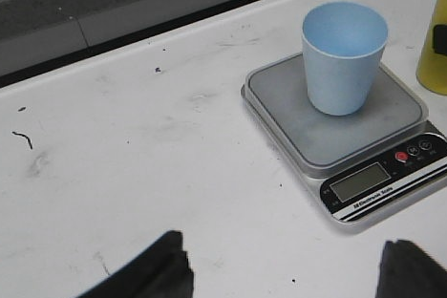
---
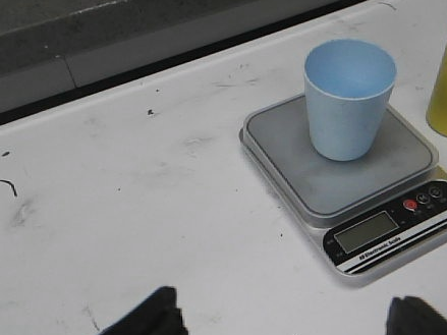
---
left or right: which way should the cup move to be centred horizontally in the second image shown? Left
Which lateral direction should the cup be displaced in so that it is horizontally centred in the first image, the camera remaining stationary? Left
